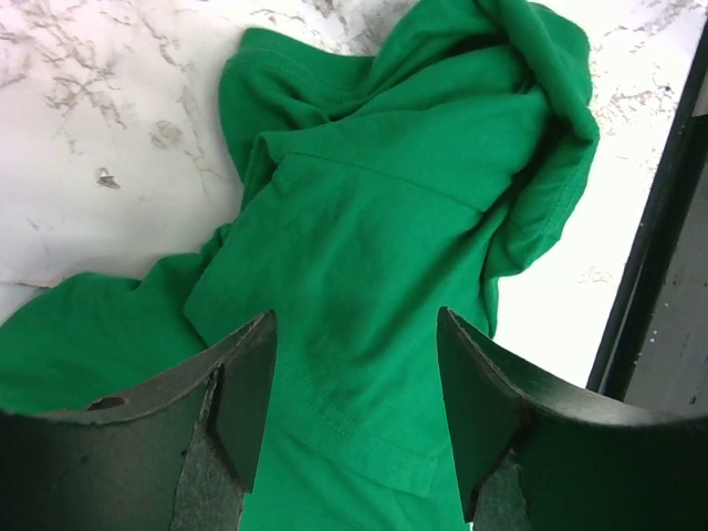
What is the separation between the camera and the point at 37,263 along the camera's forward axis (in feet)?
0.61

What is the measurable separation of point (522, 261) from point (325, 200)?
0.354 ft

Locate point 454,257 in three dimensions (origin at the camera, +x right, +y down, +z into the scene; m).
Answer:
(0.043, -0.005, 0.199)

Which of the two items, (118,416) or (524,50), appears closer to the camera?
(118,416)

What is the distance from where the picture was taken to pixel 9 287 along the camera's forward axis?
0.607 feet

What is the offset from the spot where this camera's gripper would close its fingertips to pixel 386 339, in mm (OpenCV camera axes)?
(13, 12, 34)

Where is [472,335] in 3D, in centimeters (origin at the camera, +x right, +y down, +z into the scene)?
(3.0, 1.8, 11.6)

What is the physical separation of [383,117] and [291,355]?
0.10 metres

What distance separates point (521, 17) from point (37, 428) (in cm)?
20.4

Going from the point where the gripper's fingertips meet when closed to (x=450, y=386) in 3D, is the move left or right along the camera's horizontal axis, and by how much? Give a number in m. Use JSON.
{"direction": "right", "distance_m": 0.028}

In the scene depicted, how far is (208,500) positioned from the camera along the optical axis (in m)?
0.08

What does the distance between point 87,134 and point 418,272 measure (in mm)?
154

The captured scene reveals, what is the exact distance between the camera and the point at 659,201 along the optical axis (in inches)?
11.26

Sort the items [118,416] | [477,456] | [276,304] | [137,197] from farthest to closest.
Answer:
[137,197], [276,304], [477,456], [118,416]

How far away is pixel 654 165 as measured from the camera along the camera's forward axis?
27.4cm

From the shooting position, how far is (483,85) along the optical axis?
0.601ft

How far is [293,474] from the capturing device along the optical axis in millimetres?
198

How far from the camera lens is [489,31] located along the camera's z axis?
189 millimetres

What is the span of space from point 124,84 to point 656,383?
37.1 cm

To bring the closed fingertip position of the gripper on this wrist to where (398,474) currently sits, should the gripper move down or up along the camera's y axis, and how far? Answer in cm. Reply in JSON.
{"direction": "down", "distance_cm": 8.0}

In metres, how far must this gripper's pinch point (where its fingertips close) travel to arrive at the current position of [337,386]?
0.04

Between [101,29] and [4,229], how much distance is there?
0.09 meters

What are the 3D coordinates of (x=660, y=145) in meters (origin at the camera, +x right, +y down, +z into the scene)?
(0.191, -0.078, 0.273)

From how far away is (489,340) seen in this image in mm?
113

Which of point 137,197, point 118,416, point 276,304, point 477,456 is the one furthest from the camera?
point 137,197

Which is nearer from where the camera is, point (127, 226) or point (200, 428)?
point (200, 428)
